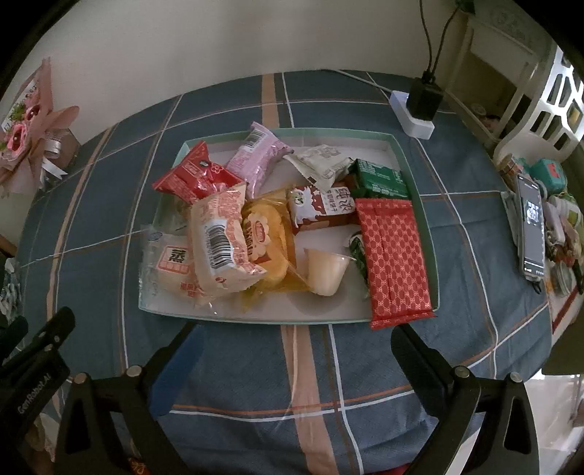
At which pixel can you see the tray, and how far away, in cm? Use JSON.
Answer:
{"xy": [383, 146], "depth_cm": 26.5}

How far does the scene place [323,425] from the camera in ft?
0.529

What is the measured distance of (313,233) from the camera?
227mm

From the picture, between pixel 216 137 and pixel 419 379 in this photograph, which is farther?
pixel 216 137

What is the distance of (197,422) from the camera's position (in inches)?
6.32

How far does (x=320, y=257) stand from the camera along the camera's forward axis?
18.2 centimetres

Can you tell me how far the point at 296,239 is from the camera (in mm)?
225

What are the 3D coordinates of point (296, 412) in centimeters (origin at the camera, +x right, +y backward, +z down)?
(0.0, -16.7, 14.1)

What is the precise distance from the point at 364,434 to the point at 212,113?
502 mm

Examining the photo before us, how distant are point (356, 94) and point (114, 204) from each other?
0.466 metres

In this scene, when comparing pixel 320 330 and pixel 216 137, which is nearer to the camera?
pixel 320 330

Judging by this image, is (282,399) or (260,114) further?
(260,114)

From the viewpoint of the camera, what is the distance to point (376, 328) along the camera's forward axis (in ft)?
0.532

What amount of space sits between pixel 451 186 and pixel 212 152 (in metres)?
0.343

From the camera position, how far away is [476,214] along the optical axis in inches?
9.33

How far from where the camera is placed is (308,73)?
371mm

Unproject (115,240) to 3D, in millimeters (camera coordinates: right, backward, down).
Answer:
(-251, -236, -21)

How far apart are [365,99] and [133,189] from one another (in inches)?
16.92
